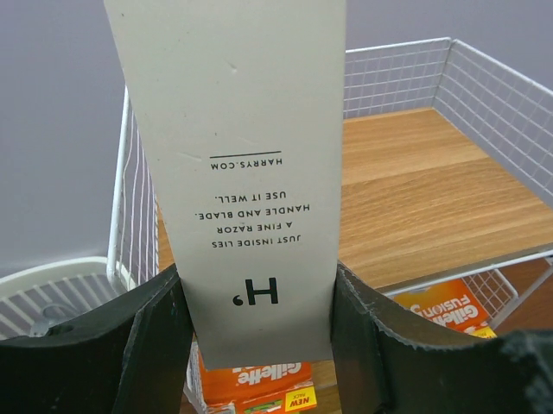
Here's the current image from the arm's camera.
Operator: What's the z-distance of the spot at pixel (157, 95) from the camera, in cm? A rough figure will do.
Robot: 9 cm
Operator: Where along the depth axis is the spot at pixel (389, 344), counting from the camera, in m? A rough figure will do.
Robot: 0.07 m
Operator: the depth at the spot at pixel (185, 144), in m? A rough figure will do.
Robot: 0.09 m
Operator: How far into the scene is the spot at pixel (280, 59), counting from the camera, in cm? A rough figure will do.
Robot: 8 cm
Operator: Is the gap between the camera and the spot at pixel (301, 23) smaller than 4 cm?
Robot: no
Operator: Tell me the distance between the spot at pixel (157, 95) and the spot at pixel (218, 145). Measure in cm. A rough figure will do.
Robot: 2 cm
